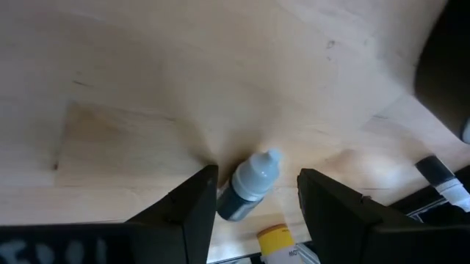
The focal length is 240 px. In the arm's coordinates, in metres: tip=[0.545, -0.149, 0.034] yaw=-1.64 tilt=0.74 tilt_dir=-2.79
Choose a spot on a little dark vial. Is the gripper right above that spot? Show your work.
Little dark vial: at (250, 186)
Where the gripper would land: (258, 175)
Offset right in the image ≈ -0.007 m
Offset up in the image ≈ 0.005 m, after correcting for the viewing angle (in raw pixels, the point is below the landing spot)
Image right, in the arm's axes = (cos(yaw), sin(yaw)) = (cos(-1.64), sin(-1.64)) = (-0.069, -0.998)
Image up, in the arm's axes = (-sin(yaw), cos(yaw)) = (0.998, -0.069)
Move = offset right × image right + offset up × image up = -0.007 × (-0.069, -0.998) + 0.005 × (0.998, -0.069) = (0.005, 0.007) m
New position = tip + move = (0.545, -0.149) + (0.005, 0.007) = (0.550, -0.142) m
Length of the move = √(0.005² + 0.007²) = 0.009 m
Lined up (within 0.02 m)? 0.009 < 0.02, so yes
